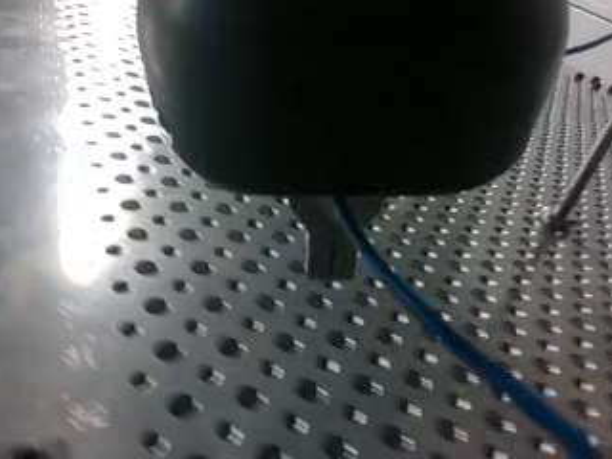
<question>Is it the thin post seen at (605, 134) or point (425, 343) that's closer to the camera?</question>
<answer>point (425, 343)</answer>
